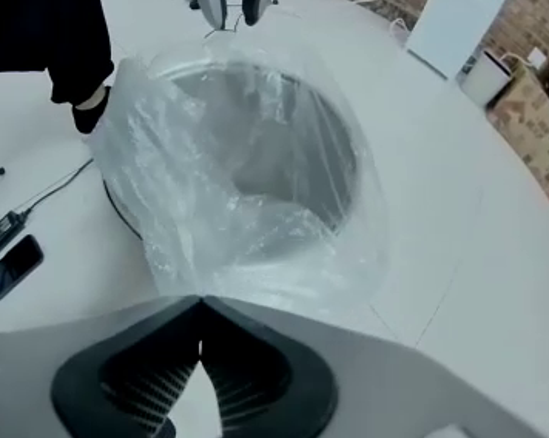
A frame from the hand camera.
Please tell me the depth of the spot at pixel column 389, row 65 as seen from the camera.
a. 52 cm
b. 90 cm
b.
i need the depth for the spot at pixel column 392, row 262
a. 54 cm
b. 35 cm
a.
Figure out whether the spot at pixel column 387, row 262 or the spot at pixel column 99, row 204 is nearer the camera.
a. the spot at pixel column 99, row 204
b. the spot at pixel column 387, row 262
a.
